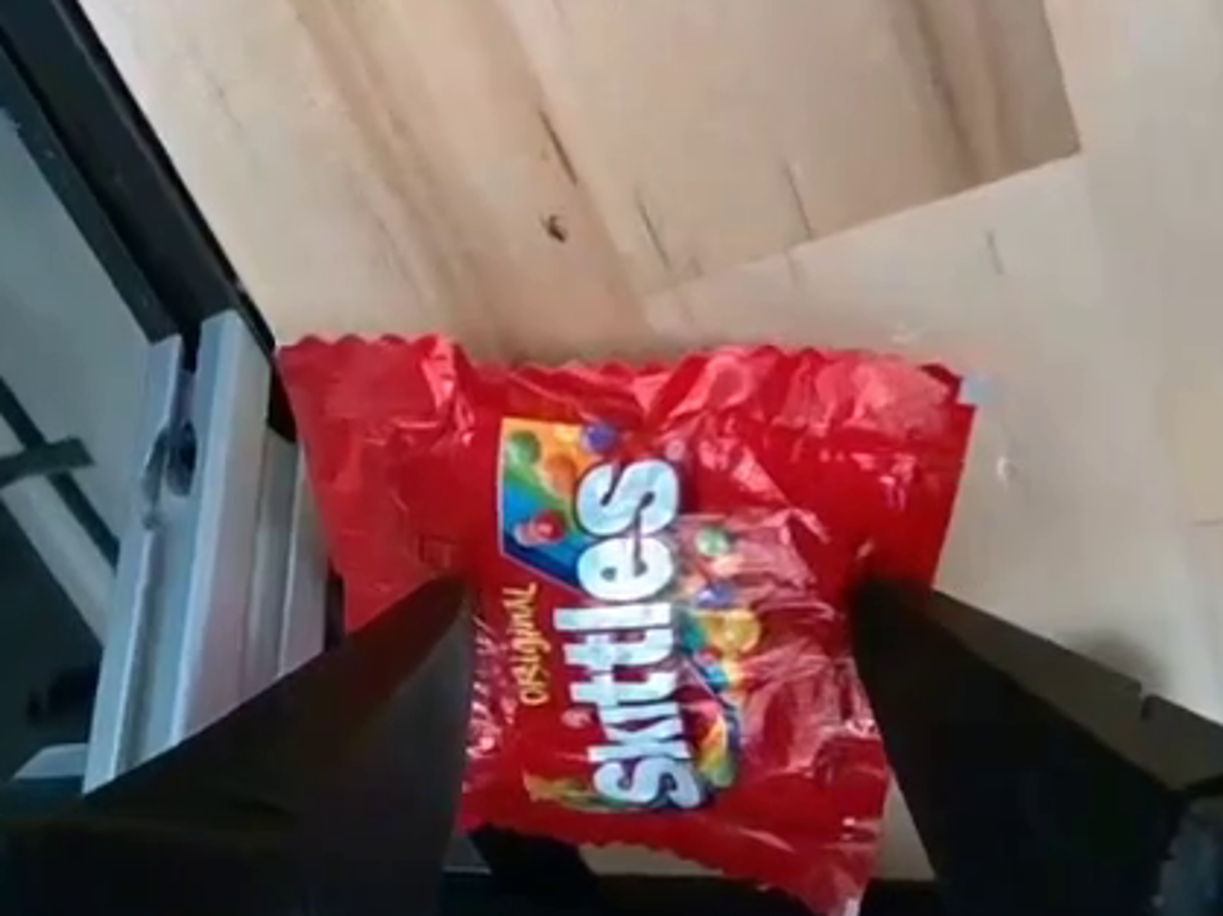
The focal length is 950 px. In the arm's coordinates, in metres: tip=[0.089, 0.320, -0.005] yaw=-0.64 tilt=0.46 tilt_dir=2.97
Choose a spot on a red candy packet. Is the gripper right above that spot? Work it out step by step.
Red candy packet: pixel (659, 507)
Going straight down, the gripper lands at: (689, 611)
Offset right in the picture ≈ -0.004 m
Offset up in the picture ≈ 0.015 m
Picture right, in the arm's axes = (cos(yaw), sin(yaw)) = (cos(-0.64), sin(-0.64)) = (0.802, -0.597)
Picture up, in the arm's axes = (-sin(yaw), cos(yaw)) = (0.597, 0.802)
Move = offset right × picture right + offset up × picture up = -0.004 × (0.802, -0.597) + 0.015 × (0.597, 0.802) = (0.006, 0.014) m
Goal = tip + move = (0.089, 0.320) + (0.006, 0.014) = (0.095, 0.334) m
Distance to move = √(0.006² + 0.014²) = 0.015 m
Lined up (within 0.02 m)? 0.015 < 0.02, so yes
